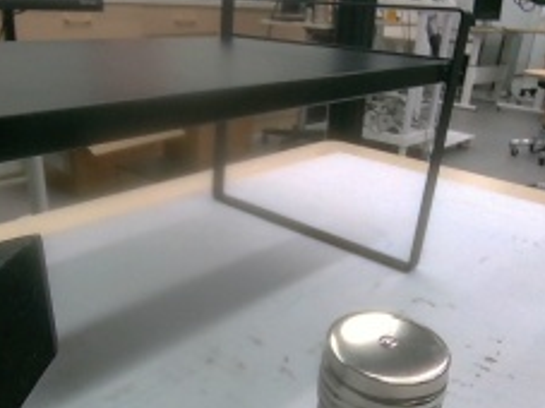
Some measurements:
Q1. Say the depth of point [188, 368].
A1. 27.0 cm

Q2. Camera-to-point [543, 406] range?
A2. 26.1 cm

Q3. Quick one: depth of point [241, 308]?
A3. 32.9 cm

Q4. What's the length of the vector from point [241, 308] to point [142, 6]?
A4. 258.7 cm

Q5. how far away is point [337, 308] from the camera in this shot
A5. 33.6 cm

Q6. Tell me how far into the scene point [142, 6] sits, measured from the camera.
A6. 261.3 cm

